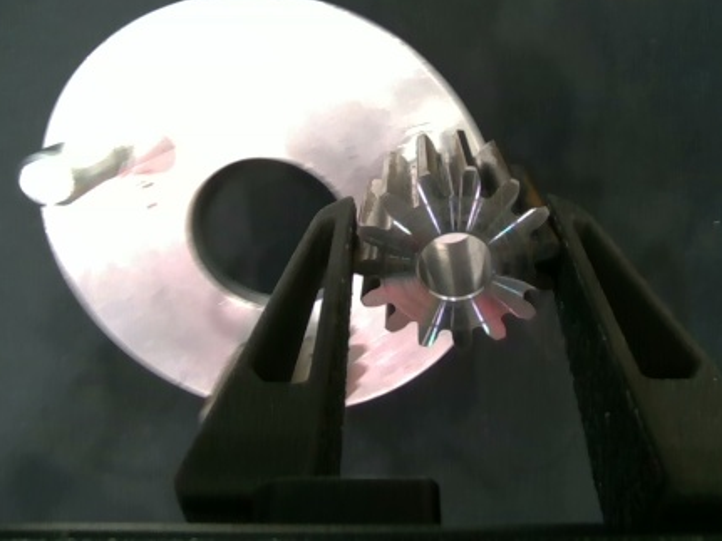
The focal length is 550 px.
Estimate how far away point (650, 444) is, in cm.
6.7
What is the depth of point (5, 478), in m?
0.220
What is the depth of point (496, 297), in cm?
10.8
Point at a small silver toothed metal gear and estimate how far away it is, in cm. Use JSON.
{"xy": [444, 262], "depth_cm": 10.6}
